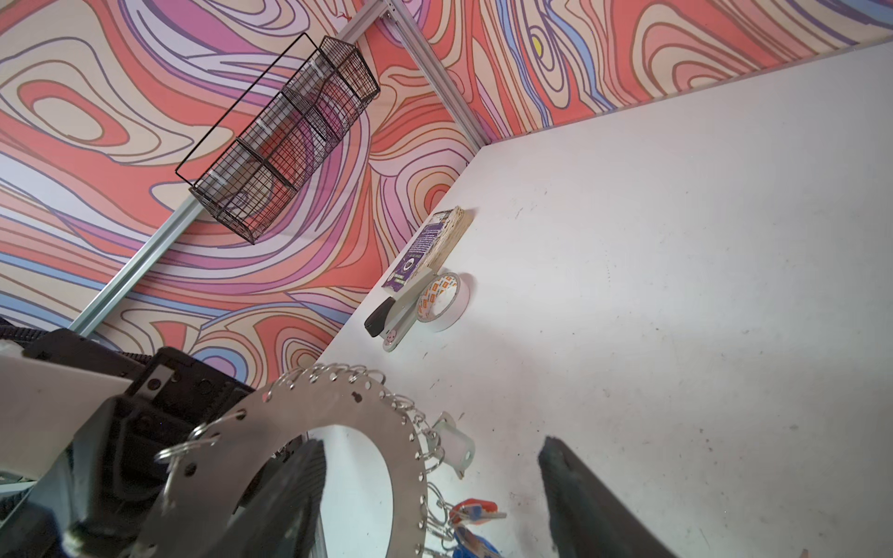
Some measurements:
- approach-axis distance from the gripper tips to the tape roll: 36.3 cm
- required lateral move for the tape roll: Right
